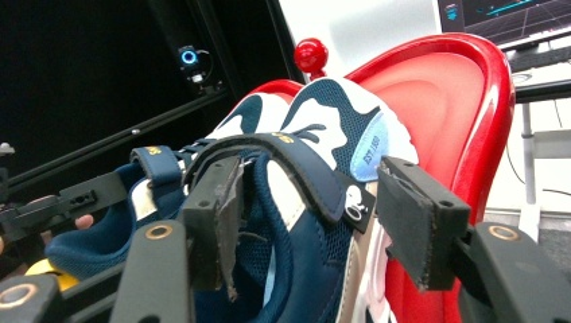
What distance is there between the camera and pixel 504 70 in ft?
0.564

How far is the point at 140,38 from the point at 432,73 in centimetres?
122.8

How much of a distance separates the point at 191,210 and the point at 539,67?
1.392 meters

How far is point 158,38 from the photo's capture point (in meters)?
1.197

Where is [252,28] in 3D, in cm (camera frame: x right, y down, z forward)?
(-14.6, -60.1, 132.7)

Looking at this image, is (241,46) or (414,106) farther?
(241,46)

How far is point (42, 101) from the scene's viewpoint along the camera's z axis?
0.927m

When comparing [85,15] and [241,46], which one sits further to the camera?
[241,46]

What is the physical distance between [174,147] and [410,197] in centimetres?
127.3

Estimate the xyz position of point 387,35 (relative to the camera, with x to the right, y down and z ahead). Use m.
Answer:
(0.489, -0.598, 1.389)

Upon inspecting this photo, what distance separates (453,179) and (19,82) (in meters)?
1.189

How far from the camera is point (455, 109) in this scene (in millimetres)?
181

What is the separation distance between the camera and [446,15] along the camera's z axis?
1240 mm

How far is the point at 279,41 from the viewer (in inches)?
51.43

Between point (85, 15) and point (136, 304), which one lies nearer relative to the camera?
point (136, 304)

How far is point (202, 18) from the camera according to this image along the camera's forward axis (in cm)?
129.8

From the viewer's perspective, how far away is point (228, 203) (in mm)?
79

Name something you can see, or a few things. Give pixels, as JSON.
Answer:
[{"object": "blue ring light", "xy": [189, 57]}]
